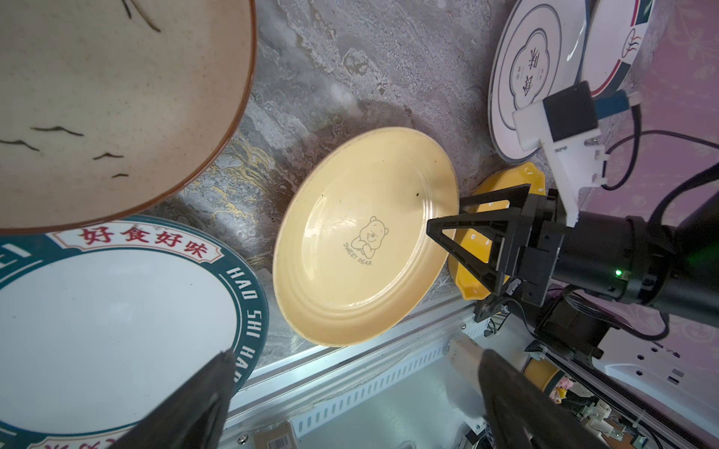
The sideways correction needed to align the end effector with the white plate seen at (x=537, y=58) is 21.2 centimetres right.
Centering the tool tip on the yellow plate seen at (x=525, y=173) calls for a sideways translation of 22.9 centimetres right.
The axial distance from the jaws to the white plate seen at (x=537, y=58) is 27.2 centimetres.
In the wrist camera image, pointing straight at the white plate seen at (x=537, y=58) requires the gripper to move up.
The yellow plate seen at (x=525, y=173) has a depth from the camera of 33.6 centimetres.
